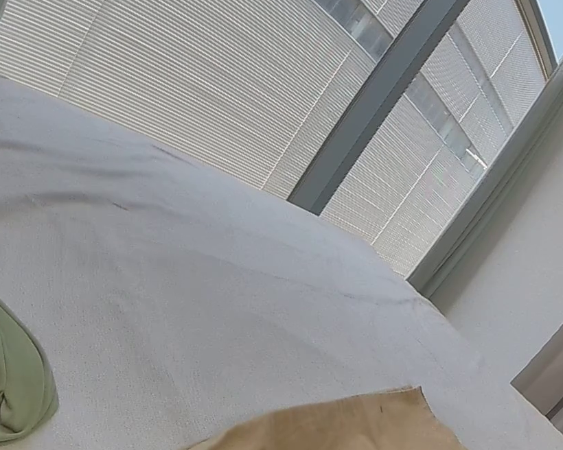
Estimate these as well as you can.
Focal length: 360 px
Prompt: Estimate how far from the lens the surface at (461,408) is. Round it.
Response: Estimated at 55 centimeters.

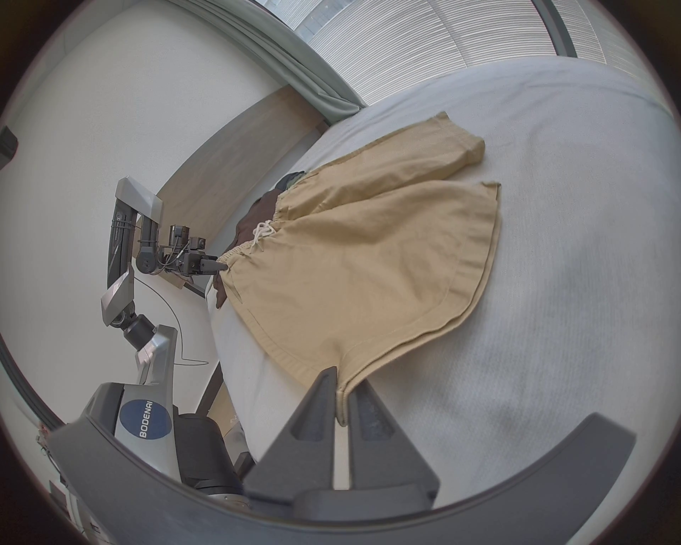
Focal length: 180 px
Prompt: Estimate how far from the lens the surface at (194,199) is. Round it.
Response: Estimated at 76 centimeters.

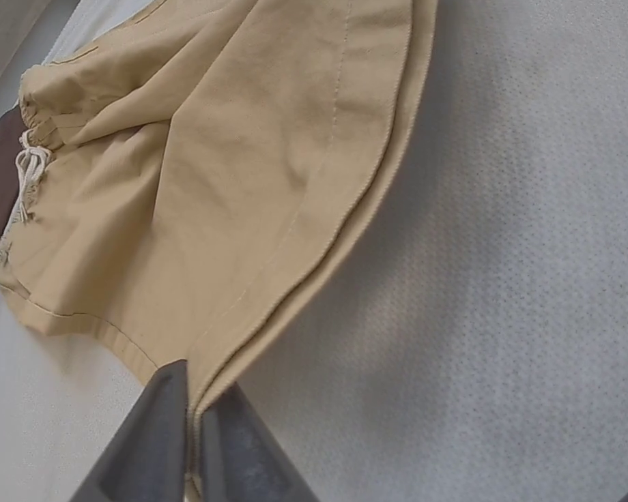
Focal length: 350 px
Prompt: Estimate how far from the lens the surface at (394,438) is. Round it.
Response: Estimated at 10 centimeters.

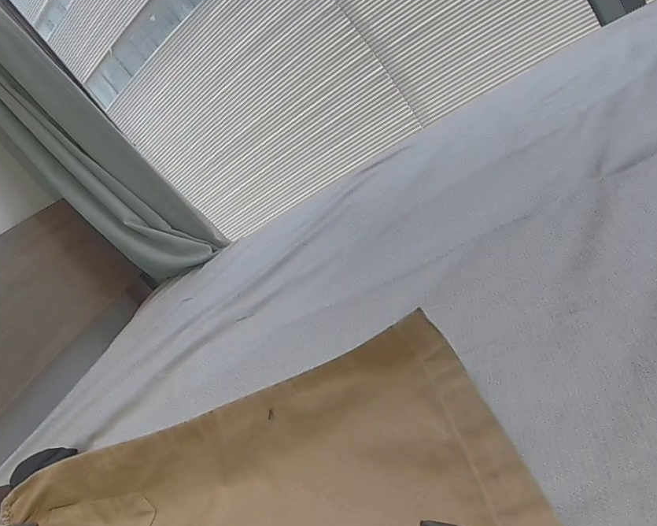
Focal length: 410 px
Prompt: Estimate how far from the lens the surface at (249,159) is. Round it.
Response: Estimated at 120 centimeters.

